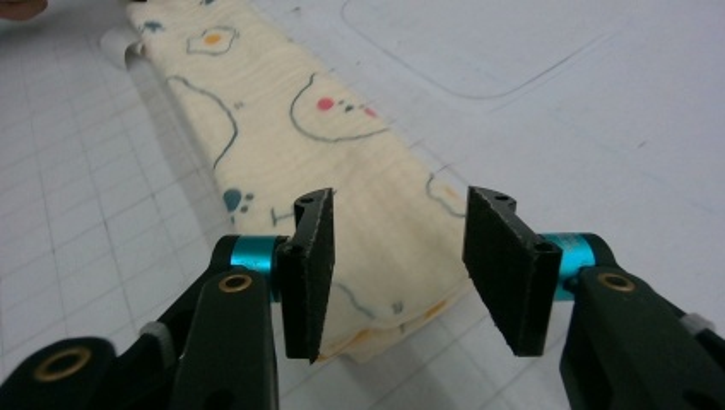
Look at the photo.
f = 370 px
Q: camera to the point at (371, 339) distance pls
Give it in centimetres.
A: 12.1
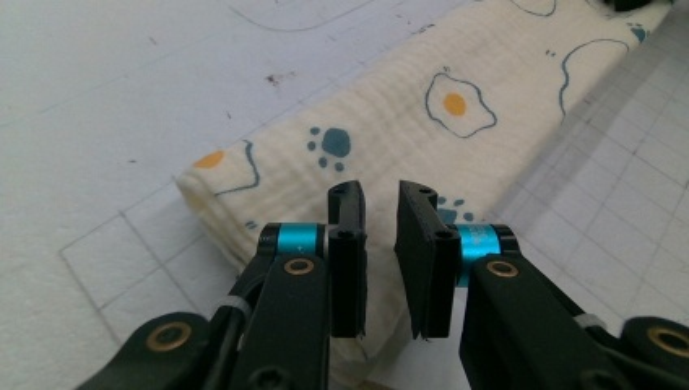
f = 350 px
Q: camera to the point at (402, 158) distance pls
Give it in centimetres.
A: 12.3
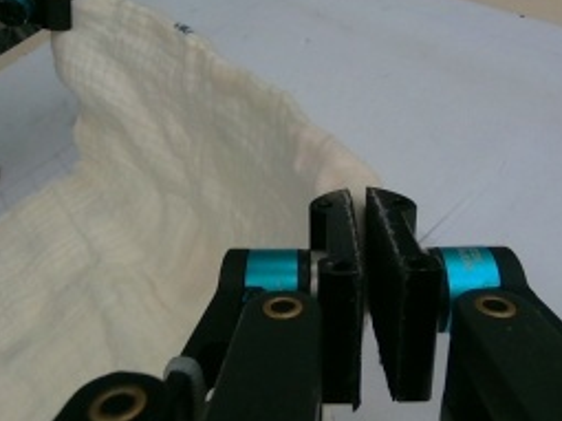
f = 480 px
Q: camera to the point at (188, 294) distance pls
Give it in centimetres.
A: 24.4
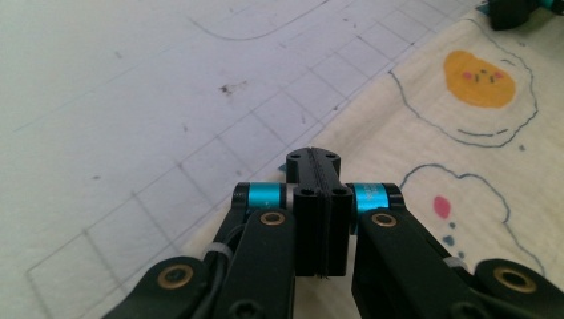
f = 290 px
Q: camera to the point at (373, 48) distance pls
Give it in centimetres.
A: 16.0
